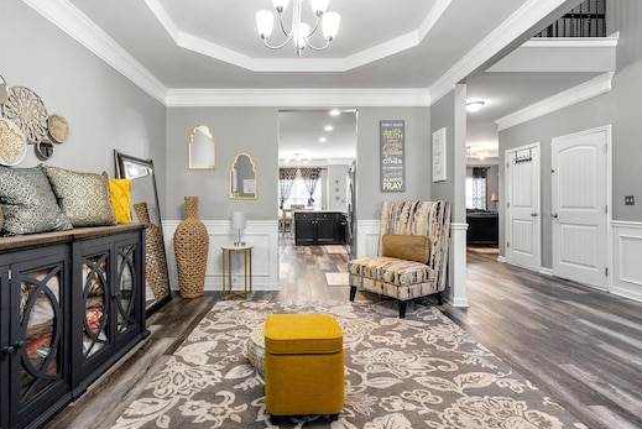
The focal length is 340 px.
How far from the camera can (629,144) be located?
4.12 m

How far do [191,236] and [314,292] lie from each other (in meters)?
1.62

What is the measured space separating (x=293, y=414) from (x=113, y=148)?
8.44 feet

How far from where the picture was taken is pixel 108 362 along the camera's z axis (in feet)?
6.97

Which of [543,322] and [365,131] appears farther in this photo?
[365,131]

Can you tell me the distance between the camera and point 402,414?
1.83m

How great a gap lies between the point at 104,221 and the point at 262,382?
144cm

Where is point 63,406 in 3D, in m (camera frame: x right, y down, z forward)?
(-1.35, 1.00, 1.70)

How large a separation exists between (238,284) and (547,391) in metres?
3.14

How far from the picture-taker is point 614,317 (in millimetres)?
3474

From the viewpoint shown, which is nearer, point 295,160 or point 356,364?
point 356,364

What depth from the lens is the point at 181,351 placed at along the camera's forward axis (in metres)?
2.45

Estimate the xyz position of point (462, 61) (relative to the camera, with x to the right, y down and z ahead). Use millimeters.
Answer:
(1365, -1511, 3398)

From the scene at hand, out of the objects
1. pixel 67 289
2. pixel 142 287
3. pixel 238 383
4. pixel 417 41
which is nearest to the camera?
pixel 67 289

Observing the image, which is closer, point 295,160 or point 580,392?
point 580,392

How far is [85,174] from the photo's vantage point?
81.7 inches

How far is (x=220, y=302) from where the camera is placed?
3721 mm

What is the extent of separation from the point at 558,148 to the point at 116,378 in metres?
5.98

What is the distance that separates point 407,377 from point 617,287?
11.7 ft

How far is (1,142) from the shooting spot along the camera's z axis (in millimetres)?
1689

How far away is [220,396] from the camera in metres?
1.93

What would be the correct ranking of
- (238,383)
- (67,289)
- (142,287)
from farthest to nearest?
1. (142,287)
2. (238,383)
3. (67,289)

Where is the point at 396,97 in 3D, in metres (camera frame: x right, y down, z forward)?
(0.92, -1.47, 4.25)
